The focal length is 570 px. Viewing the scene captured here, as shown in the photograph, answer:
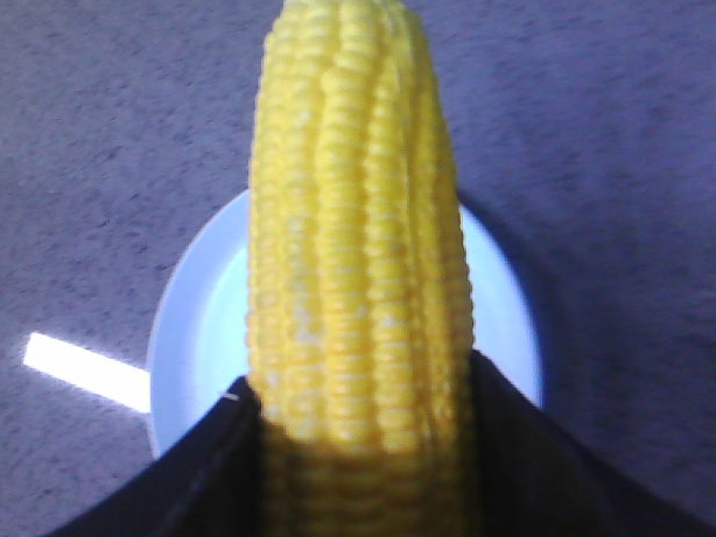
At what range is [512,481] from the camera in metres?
0.091

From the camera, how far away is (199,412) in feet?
0.915

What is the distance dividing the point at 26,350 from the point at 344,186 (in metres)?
0.332

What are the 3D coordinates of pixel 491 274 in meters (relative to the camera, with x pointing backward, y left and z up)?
(-0.223, -0.052, -0.002)

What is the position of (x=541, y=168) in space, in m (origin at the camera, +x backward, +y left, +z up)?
(-0.245, -0.078, 0.043)

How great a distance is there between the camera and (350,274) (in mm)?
97

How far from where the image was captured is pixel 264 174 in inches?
4.34

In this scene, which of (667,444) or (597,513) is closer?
(597,513)

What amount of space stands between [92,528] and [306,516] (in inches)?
0.99

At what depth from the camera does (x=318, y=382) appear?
0.094m

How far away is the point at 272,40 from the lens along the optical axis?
4.76 inches

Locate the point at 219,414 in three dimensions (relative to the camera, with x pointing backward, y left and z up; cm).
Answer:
(-9.5, 2.3, -2.4)

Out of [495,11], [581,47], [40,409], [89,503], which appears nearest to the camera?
[581,47]

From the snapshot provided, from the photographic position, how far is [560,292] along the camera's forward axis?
0.228 m

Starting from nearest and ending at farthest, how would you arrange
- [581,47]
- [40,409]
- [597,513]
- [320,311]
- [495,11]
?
[597,513]
[320,311]
[581,47]
[495,11]
[40,409]

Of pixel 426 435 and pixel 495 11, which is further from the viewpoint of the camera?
pixel 495 11

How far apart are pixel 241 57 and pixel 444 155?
0.263 m

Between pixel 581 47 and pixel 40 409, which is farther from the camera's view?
pixel 40 409

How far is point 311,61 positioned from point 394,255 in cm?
4.2

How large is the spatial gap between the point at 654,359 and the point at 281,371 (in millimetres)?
165

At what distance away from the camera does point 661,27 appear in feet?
0.784

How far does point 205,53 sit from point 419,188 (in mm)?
296

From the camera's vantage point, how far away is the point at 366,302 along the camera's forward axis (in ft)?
0.315
